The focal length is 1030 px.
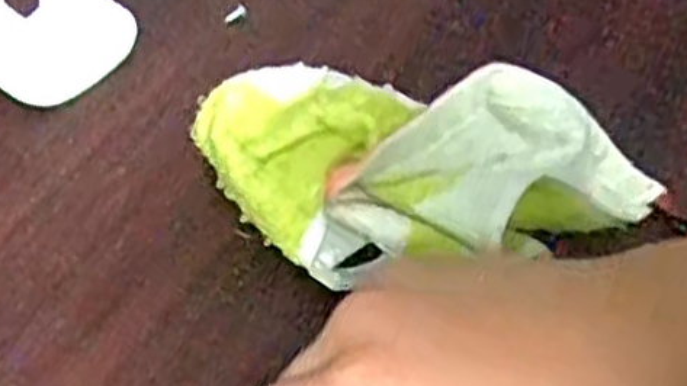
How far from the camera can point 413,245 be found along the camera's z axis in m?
0.407

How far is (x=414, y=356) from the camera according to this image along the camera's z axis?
10.25 inches

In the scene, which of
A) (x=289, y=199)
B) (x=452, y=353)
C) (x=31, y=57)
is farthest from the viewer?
(x=31, y=57)

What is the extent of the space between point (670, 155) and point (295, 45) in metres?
0.191

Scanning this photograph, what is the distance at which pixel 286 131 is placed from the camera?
1.345 ft

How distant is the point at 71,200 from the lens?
1.417 ft

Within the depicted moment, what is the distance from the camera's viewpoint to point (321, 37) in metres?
0.512

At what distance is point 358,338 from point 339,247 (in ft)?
0.476

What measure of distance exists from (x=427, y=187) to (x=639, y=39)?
0.093 m

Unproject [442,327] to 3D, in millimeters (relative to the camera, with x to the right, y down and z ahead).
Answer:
(25, 34, 265)

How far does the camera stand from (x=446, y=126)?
0.421m

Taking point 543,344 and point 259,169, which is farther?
point 259,169

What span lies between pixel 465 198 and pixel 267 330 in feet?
0.306

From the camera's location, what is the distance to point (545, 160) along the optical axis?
42.3cm

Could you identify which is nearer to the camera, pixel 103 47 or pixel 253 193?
pixel 253 193

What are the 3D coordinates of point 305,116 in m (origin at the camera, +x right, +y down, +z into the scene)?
(-0.015, -0.030, 0.408)

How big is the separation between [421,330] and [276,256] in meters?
0.147

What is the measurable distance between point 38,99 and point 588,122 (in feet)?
0.800

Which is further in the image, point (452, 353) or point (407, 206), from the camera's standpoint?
point (407, 206)

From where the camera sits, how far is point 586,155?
43.7cm

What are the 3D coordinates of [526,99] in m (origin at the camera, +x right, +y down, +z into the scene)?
(0.076, -0.039, 0.438)

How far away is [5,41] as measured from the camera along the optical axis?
19.61 inches

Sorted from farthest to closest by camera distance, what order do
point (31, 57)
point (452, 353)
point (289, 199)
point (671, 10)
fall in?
point (31, 57) > point (289, 199) > point (671, 10) > point (452, 353)
